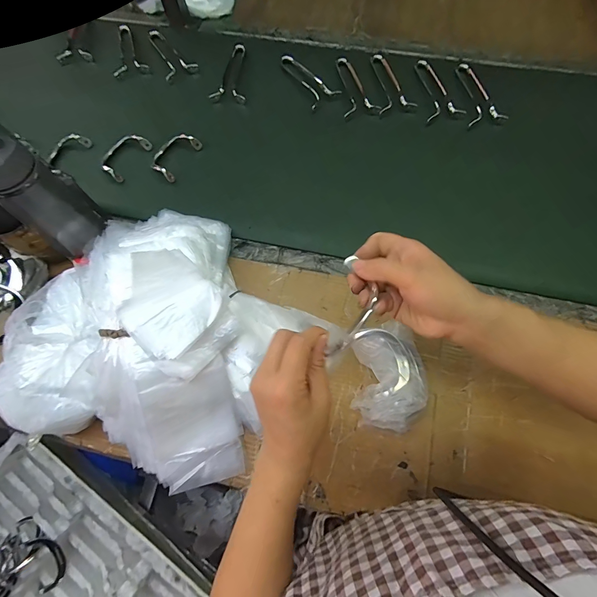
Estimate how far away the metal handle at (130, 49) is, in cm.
73.0
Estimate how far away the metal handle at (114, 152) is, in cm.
62.4
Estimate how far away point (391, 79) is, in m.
0.669
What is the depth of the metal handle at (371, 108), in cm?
67.1
